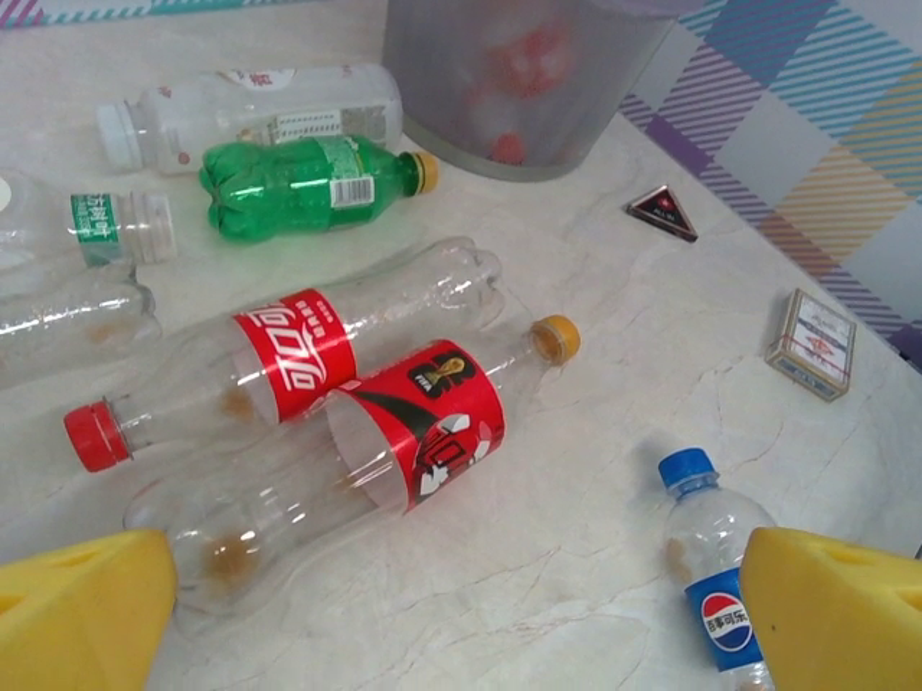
> If the gripper slid straight sideways into the red cap at [91, 425], which side of the red cap at [91, 425], as the camera sees it, would not take the hit, left or right?
left
> Which side of the red cap at [91, 425], right or left, should a spoon go if it must sit between the red cap at [91, 425] and the green bottle at [321, 183] in the picture?
right
> Would a gripper entering from the left border of the photo reach the green bottle at [321, 183] sooner than one entering from the right border?
yes
